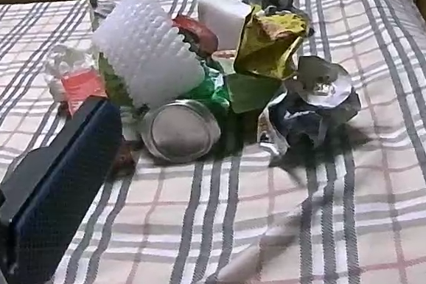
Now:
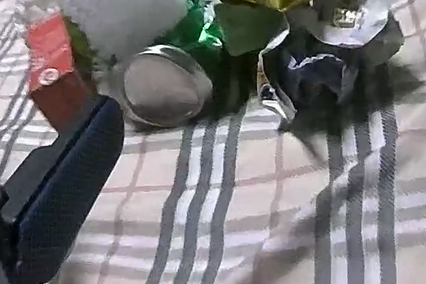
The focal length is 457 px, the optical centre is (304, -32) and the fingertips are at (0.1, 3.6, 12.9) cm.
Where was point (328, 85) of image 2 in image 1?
[308, 134]
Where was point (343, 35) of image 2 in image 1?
[320, 100]
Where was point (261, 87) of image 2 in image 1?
[260, 134]
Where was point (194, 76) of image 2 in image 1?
[209, 124]
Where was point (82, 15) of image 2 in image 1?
[128, 72]
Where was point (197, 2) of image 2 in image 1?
[208, 73]
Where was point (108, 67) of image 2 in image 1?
[135, 114]
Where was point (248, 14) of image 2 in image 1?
[252, 82]
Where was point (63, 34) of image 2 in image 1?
[97, 85]
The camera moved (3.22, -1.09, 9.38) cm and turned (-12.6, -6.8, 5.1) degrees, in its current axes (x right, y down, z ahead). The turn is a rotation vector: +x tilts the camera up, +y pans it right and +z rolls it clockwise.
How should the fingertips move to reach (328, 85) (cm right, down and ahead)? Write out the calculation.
Same point in image 1: (308, 134)
Lens distortion: too large to triangulate
Depth ≈ 19.5 cm
Right of the camera = (x - centre x) * depth / focal length = (328 - 304) * 19.5 / 457 = 1.0 cm
Down from the camera = (y - centre y) * depth / focal length = (85 - (-32)) * 19.5 / 457 = 5.0 cm
From the fingertips = (right, down, depth) - fingertips = (1.0, 5.0, 19.5) - (0.1, 3.6, 12.9) = (0.9, 1.4, 6.6) cm
Is that point where the fingertips would close? no
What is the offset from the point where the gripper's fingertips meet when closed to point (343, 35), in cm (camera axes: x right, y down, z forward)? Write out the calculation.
Same point in image 1: (320, 100)
Lens distortion: too large to triangulate
Depth ≈ 19.4 cm
Right of the camera = (x - centre x) * depth / focal length = (343 - 304) * 19.4 / 457 = 1.7 cm
Down from the camera = (y - centre y) * depth / focal length = (35 - (-32)) * 19.4 / 457 = 2.8 cm
From the fingertips = (right, down, depth) - fingertips = (1.7, 2.8, 19.4) - (0.1, 3.6, 12.9) = (1.6, -0.8, 6.5) cm
Is that point where the fingertips would close? no
